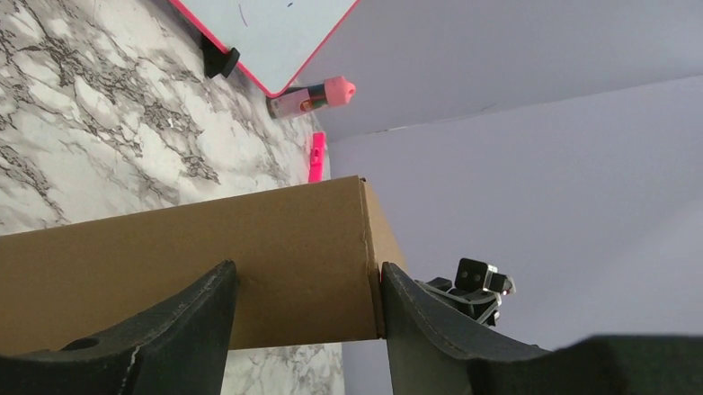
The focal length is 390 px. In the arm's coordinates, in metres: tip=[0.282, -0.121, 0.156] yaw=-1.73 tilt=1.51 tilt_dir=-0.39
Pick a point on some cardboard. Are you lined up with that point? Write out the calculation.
Cardboard: at (82, 273)
Spot straight below the gripper: (306, 269)
Offset right in the picture ≈ -0.005 m
Offset up in the picture ≈ 0.006 m
Picture right, in the arm's axes = (cos(yaw), sin(yaw)) = (cos(-1.73), sin(-1.73)) = (-0.159, -0.987)
Picture up, in the arm's axes = (-sin(yaw), cos(yaw)) = (0.987, -0.159)
Move = offset right · picture right + offset up · picture up = -0.005 · (-0.159, -0.987) + 0.006 · (0.987, -0.159) = (0.007, 0.004) m
Goal = tip + move = (0.282, -0.121) + (0.007, 0.004) = (0.289, -0.117) m
Distance to move = √(0.007² + 0.004²) = 0.008 m
Lined up (within 0.02 m)? 0.008 < 0.02, so yes
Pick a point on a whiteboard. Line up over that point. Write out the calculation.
Whiteboard: at (278, 31)
Spot straight below the gripper: (306, 269)
Offset right in the picture ≈ 0.143 m (as if seen from straight overhead; perspective puts the point's pixel left of the landing spot)
Offset up in the picture ≈ 0.345 m
Picture right, in the arm's axes = (cos(yaw), sin(yaw)) = (cos(-1.73), sin(-1.73)) = (-0.159, -0.987)
Picture up, in the arm's axes = (-sin(yaw), cos(yaw)) = (0.987, -0.159)
Move = offset right · picture right + offset up · picture up = 0.143 · (-0.159, -0.987) + 0.345 · (0.987, -0.159) = (0.318, -0.196) m
Goal = tip + move = (0.282, -0.121) + (0.318, -0.196) = (0.600, -0.317) m
Distance to move = √(0.318² + (-0.196)²) = 0.374 m
Lined up to begin with (within 0.02 m)? 0.374 ≥ 0.02, so no
